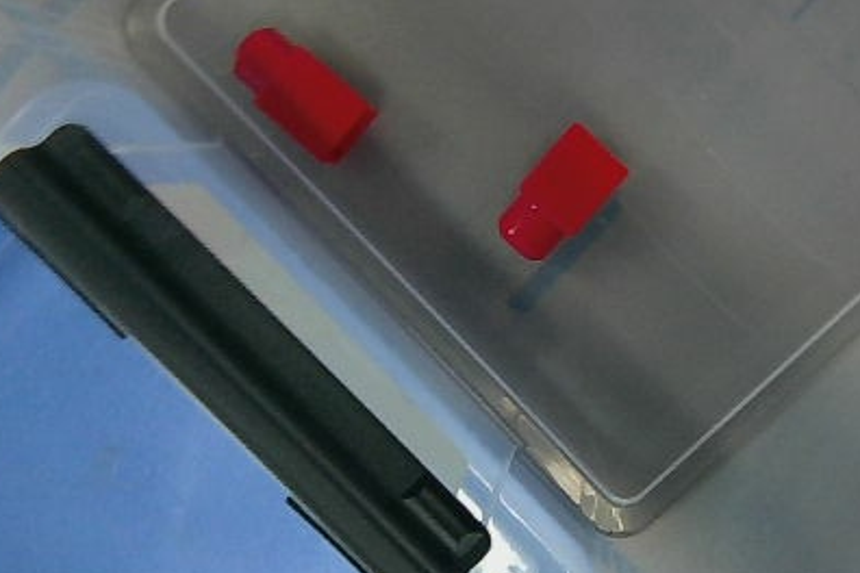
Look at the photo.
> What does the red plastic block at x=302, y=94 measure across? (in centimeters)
roughly 3.2cm
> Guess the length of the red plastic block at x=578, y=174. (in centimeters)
I'd say 5.7cm.
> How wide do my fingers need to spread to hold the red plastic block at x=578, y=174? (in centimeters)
3.2cm wide.
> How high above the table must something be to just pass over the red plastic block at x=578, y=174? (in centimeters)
Its top is 4.3cm up.
